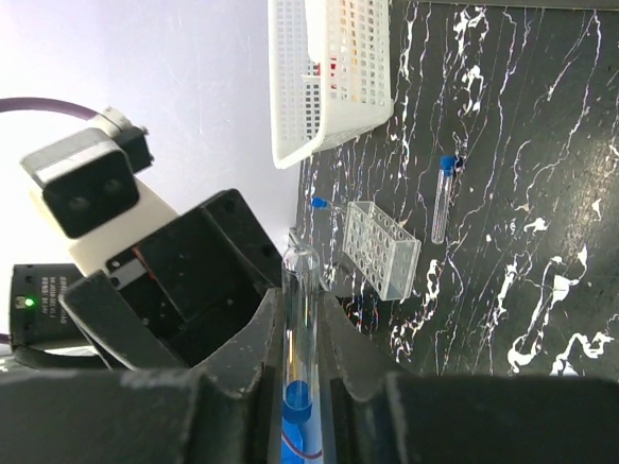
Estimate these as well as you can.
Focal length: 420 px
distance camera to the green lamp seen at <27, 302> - 0.239 m
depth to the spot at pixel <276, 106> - 0.683 m
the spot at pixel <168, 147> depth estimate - 0.869 m
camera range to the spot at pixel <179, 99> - 0.836 m
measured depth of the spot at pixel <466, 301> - 0.391 m
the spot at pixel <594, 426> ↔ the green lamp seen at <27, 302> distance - 0.281 m
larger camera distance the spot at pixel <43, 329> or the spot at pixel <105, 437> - The spot at pixel <43, 329>
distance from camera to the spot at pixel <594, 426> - 0.030 m
